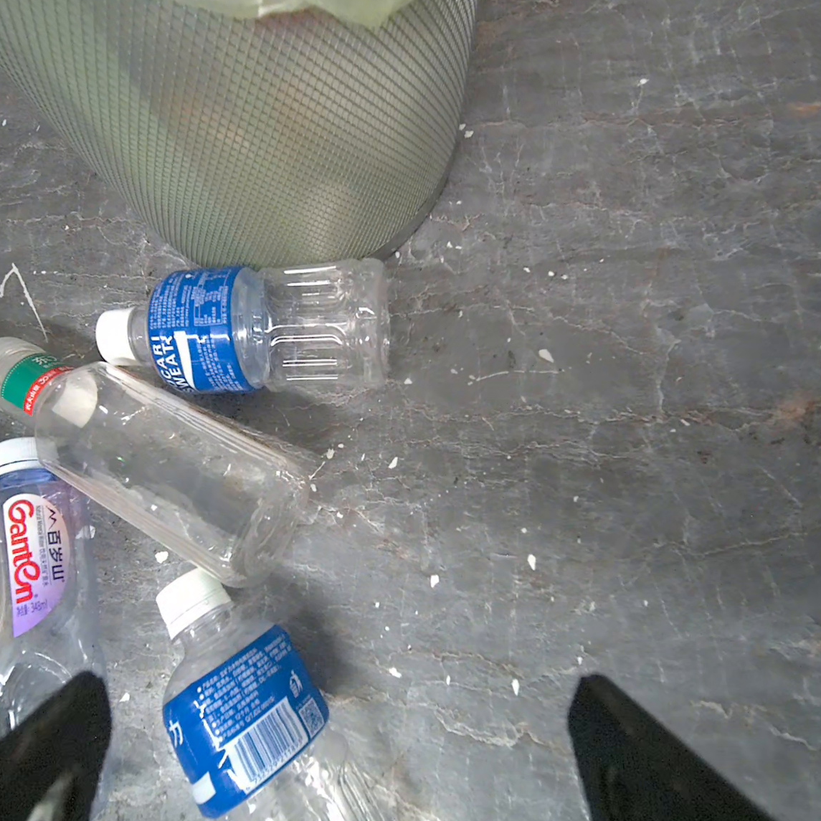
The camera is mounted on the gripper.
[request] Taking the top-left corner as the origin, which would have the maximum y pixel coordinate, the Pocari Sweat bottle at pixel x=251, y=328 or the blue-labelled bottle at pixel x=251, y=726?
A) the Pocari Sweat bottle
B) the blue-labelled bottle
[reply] B) the blue-labelled bottle
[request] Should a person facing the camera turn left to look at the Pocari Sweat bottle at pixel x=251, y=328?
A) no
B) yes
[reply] A) no
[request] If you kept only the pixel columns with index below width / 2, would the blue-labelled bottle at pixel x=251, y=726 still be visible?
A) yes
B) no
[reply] A) yes
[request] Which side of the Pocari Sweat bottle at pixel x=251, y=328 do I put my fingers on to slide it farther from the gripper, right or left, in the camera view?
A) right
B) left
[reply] A) right
